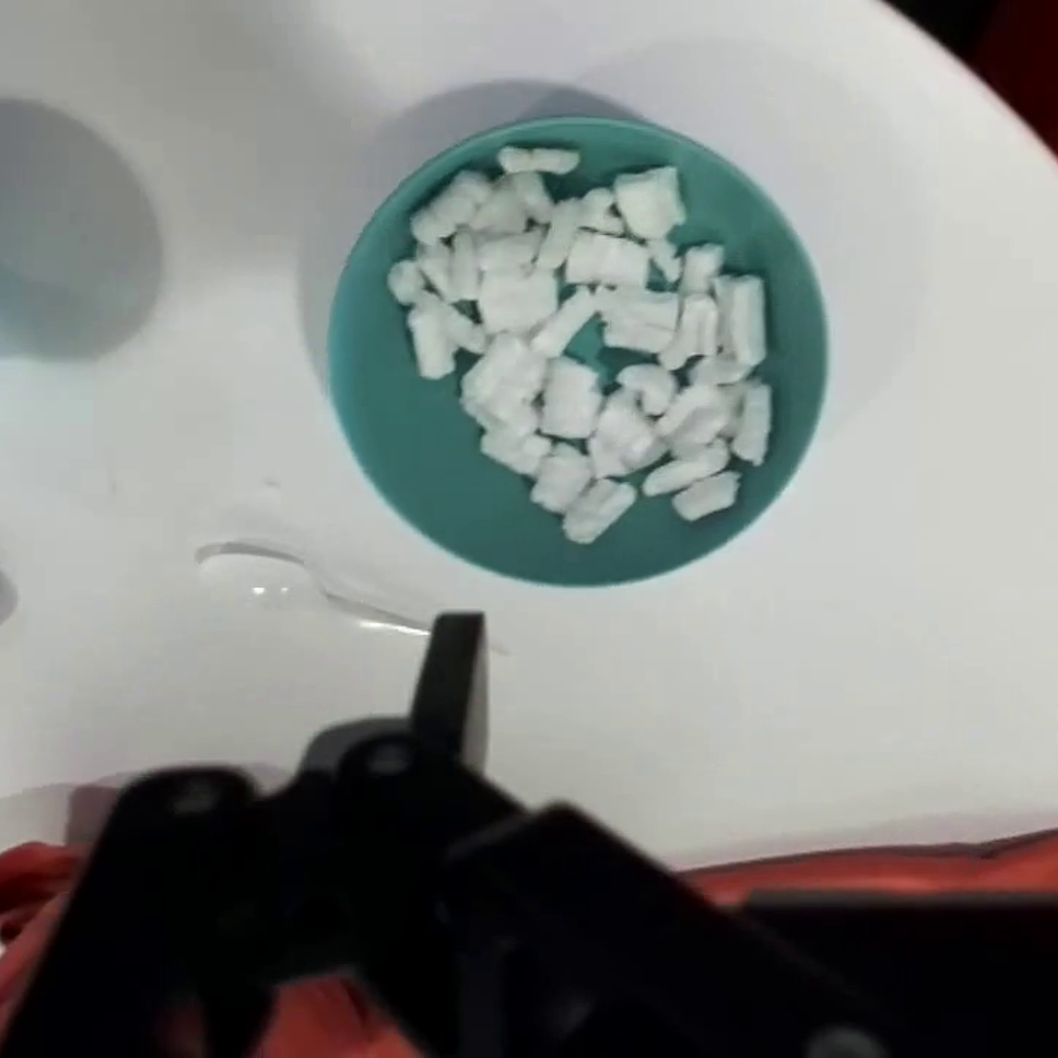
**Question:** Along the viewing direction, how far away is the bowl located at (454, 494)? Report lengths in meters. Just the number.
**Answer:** 0.423

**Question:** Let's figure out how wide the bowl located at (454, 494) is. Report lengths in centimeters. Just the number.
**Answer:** 17.5

